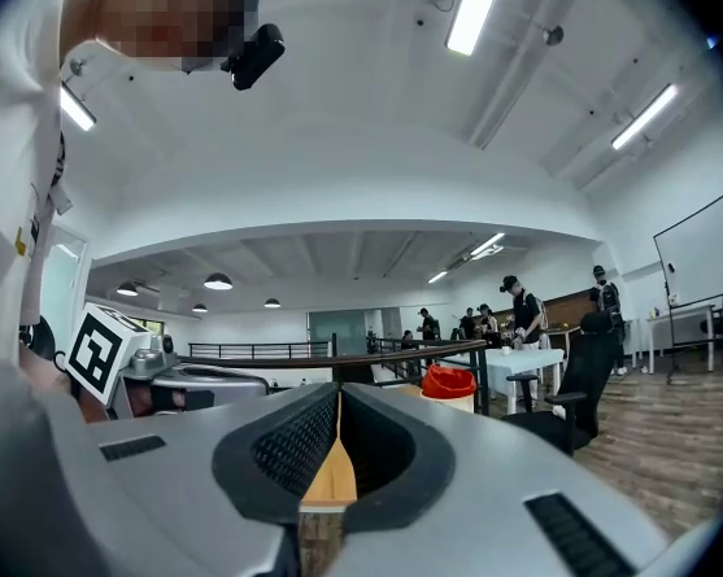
Between point 300,117 and point 275,285, the one more in the foreground is point 300,117.
In the comparison between point 352,289 and point 382,130, the closer to the camera is point 382,130.
From the viewpoint of this photo, point 245,236 is 5.5 ft away.
